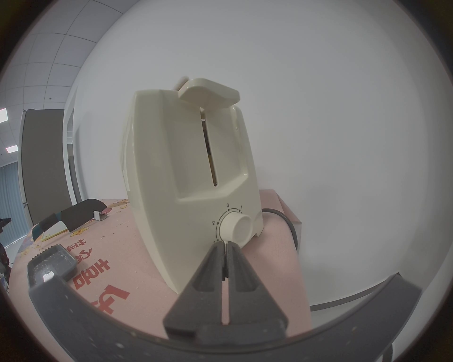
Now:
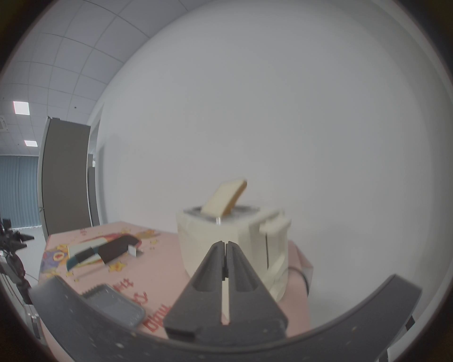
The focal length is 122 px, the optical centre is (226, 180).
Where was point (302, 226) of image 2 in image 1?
[283, 170]
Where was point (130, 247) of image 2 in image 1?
[96, 212]
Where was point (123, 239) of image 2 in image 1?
[88, 204]
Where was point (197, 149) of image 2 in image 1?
hidden
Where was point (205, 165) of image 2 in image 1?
hidden
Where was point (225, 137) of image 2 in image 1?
[190, 81]
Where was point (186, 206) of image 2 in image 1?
hidden
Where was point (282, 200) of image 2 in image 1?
[256, 139]
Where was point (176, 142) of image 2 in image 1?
hidden
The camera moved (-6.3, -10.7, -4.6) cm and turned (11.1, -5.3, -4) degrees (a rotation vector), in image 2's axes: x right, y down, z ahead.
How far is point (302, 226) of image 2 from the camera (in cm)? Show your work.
Match in image 1: (283, 170)
Lens distortion: too large to triangulate
Depth by eye ≈ 34.5 cm
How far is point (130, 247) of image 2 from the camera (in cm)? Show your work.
Match in image 1: (96, 212)
Lens distortion: too large to triangulate
Depth by eye ≈ 32.6 cm
